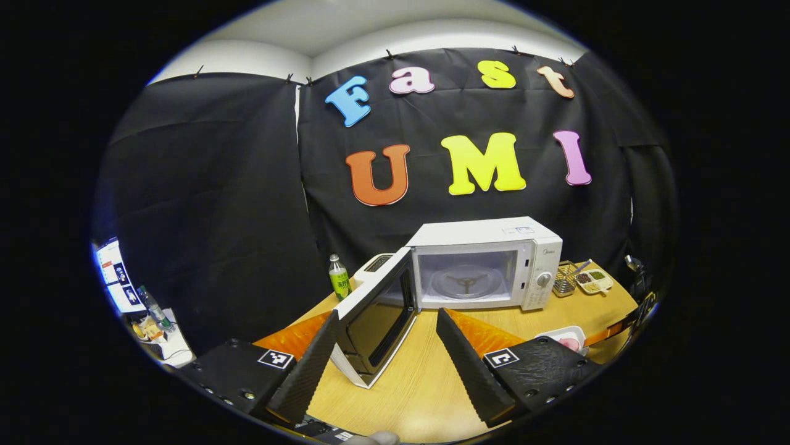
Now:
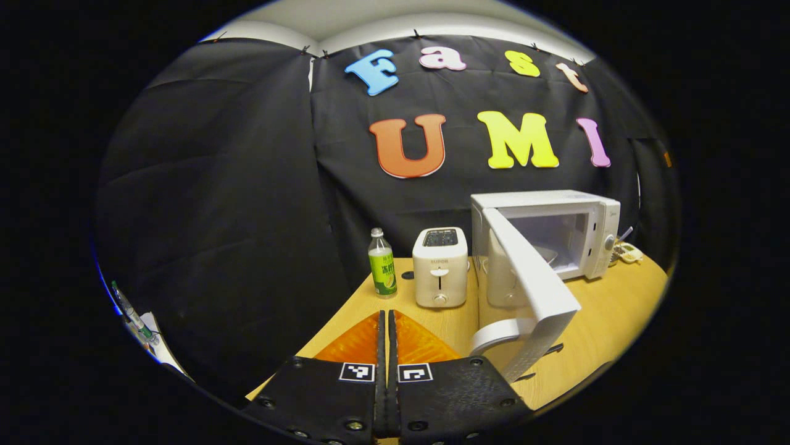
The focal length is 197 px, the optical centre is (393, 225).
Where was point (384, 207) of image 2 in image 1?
[359, 230]
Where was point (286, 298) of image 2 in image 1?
[280, 300]
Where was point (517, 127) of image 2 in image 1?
[482, 150]
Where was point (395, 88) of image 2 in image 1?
[368, 118]
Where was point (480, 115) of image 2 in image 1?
[444, 141]
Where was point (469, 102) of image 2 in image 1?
[434, 128]
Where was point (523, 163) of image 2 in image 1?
[485, 188]
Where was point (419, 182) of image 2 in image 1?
[386, 209]
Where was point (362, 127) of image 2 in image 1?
[340, 158]
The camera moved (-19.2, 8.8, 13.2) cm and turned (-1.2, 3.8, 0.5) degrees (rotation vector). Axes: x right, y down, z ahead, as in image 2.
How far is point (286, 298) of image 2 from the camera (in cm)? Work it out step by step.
Same point in image 1: (280, 300)
Lens distortion: too large to triangulate
Depth by eye ≈ 62.8 cm
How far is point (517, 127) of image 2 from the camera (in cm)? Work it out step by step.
Same point in image 1: (482, 150)
Lens distortion: too large to triangulate
Depth by eye ≈ 61.8 cm
